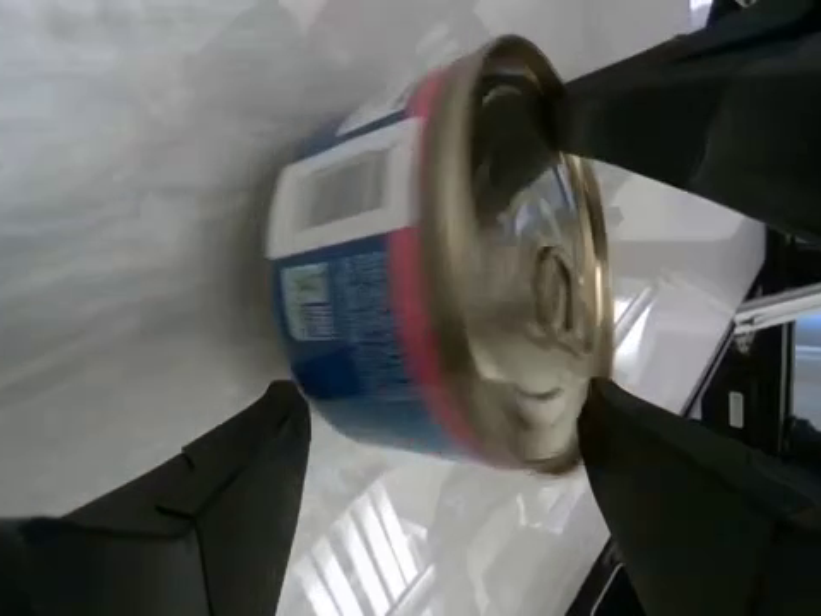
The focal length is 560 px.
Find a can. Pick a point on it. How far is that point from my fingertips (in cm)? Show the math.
Where the fingertips would meet: pixel (443, 410), depth ≈ 11.0 cm
Can: pixel (438, 240), depth ≈ 8.8 cm
Forward = object depth - fingertip depth = 8.8 - 11.0 = -2.2 cm
Right of the fingertips ≈ -0.3 cm
Down from the fingertips ≈ -3.1 cm
Distance = sqrt(forward^2 + right^2 + down^2) = sqrt((-2.2)^2 + (-0.3)^2 + (-3.1)^2) = 3.8 cm
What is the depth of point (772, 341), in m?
0.56
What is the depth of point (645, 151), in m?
0.13
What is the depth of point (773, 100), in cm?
11.4
